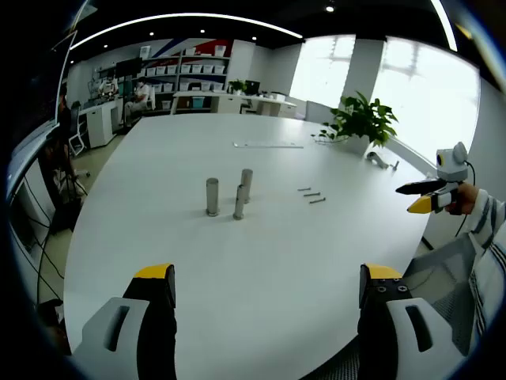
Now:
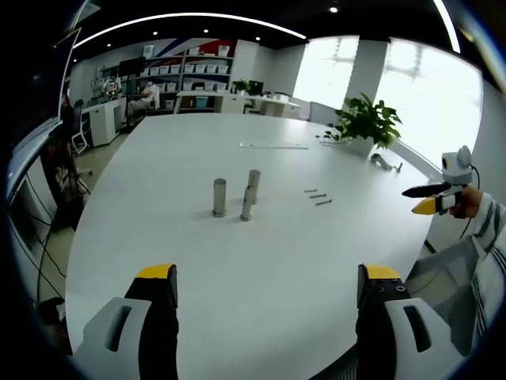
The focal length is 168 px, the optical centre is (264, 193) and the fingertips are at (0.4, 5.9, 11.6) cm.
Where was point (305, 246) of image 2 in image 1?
[299, 245]
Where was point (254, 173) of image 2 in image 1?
[247, 172]
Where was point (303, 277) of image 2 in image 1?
[297, 277]
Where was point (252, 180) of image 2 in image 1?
[244, 180]
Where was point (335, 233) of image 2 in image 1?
[330, 231]
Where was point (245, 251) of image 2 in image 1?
[238, 250]
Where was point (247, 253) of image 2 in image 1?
[240, 252]
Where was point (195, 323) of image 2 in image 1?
[194, 323]
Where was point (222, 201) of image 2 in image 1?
[215, 200]
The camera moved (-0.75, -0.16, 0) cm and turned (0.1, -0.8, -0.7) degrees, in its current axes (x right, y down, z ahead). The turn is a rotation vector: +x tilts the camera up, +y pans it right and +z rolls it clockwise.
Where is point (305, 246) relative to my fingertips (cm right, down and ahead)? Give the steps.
Match in image 1: (299, 245)
Lens distortion: small
Corrected for the turn = (299, 245) rotated by (-0.1, 0.8, 0.7) degrees = (301, 246)
Disparity in x = 301 - 305 = -4 px, too small to triangulate
Depth by eye ~ 25.9 cm
Right of the camera ~ 6.8 cm
Down from the camera ~ 8.6 cm
From the fingertips = (right, down, depth) - fingertips = (6.8, 8.6, 25.9) - (0.4, 5.9, 11.6) = (6.4, 2.7, 14.3) cm
Would closing now pinch that exact spot? no
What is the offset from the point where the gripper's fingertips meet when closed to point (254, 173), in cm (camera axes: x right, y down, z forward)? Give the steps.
Match in image 1: (247, 172)
Lens distortion: small
Corrected for the turn = (247, 172) rotated by (-0.1, 0.8, 0.7) degrees = (250, 172)
Disparity in x = 250 - 254 = -4 px, too small to triangulate
Depth by eye ~ 28.7 cm
Right of the camera = (x - centre x) * depth / focal length = (254 - 264) * 28.7 / 168 = -1.7 cm
Down from the camera = (y - centre y) * depth / focal length = (173 - 193) * 28.7 / 168 = -3.4 cm
From the fingertips = (right, down, depth) - fingertips = (-1.7, -3.4, 28.7) - (0.4, 5.9, 11.6) = (-2.1, -9.3, 17.1) cm
Would closing now pinch that exact spot? no
